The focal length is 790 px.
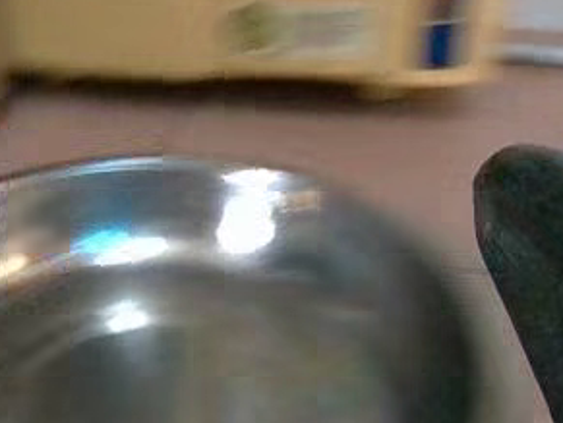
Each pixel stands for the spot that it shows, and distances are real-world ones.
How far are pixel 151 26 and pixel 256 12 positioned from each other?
0.152 feet

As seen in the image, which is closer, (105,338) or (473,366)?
(473,366)

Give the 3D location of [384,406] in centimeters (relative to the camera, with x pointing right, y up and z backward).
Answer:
(2.5, -4.9, -20.2)

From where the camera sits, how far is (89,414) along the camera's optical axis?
19.7 centimetres

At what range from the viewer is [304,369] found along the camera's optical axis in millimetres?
212

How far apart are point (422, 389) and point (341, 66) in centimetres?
17.4

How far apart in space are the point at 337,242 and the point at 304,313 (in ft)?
0.07

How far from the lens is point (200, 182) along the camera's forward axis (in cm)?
23.7

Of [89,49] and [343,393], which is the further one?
[89,49]

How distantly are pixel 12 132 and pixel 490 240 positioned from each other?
10.94 inches

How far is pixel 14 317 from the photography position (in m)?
0.22

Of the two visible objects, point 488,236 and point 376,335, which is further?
point 376,335

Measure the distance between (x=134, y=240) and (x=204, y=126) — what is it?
0.12 m

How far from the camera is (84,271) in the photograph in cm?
22.9

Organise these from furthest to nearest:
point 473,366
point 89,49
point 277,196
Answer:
point 89,49 > point 277,196 > point 473,366

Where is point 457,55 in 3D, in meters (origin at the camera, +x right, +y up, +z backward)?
(0.074, 0.066, -0.334)

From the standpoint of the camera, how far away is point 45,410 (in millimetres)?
196

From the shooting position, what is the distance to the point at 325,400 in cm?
20.4

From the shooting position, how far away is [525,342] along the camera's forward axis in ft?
0.31

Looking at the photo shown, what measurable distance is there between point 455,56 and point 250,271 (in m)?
0.16

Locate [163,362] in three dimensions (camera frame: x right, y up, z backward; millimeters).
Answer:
(-32, -41, -213)

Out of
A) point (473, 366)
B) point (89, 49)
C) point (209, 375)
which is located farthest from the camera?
point (89, 49)

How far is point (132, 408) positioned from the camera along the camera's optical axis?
200mm
